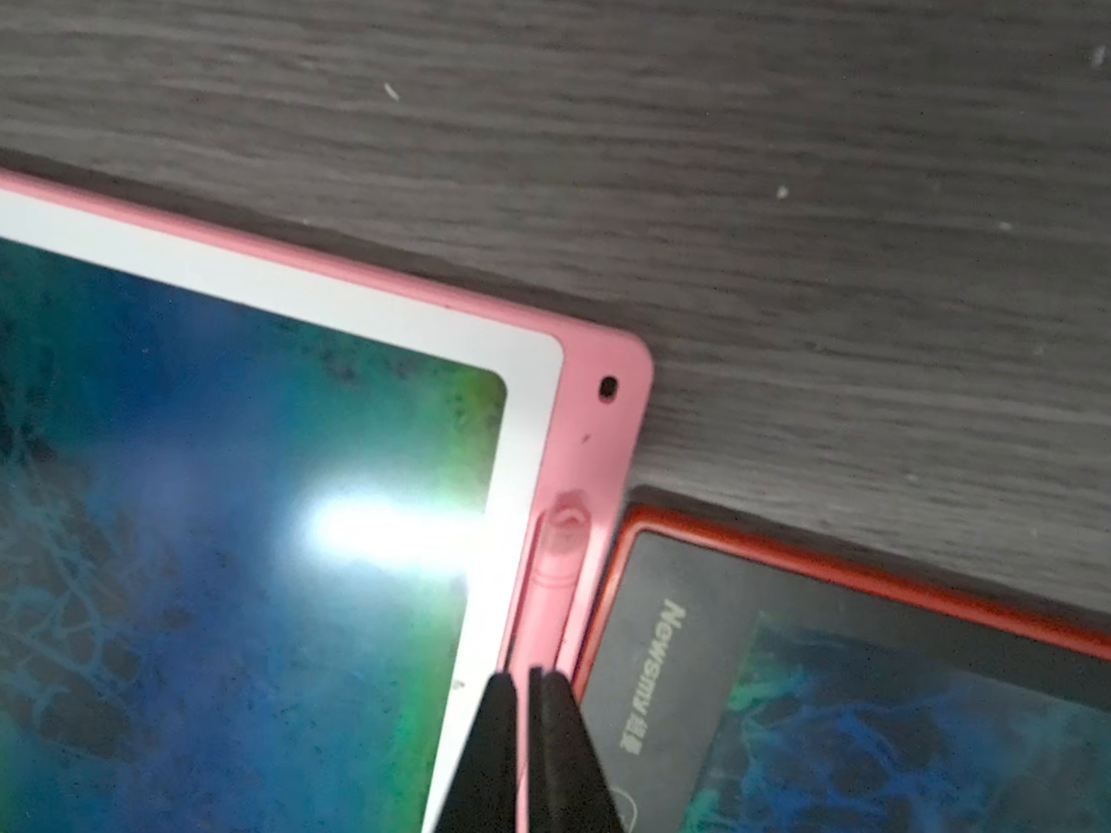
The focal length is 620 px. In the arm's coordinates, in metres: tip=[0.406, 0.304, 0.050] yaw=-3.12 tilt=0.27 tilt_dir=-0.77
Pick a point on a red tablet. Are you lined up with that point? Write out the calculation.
Red tablet: at (849, 727)
Where the gripper would land: (553, 697)
Gap right in the picture ≈ 0.053 m
Gap up in the picture ≈ -0.026 m
Picture right, in the arm's axes = (cos(yaw), sin(yaw)) = (cos(-3.12), sin(-3.12)) = (-1.000, -0.022)
Picture up, in the arm's axes = (-sin(yaw), cos(yaw)) = (0.022, -1.000)
Move = gap right × picture right + gap up × picture up = 0.053 × (-1.000, -0.022) + (-0.026) × (0.022, -1.000) = (-0.054, 0.025) m
Target = tip + move = (0.406, 0.304) + (-0.054, 0.025) = (0.352, 0.329) m
Distance to move = √((-0.054)² + 0.025²) = 0.060 m
Lined up (within 0.02 m)? 0.060 ≥ 0.02, so no
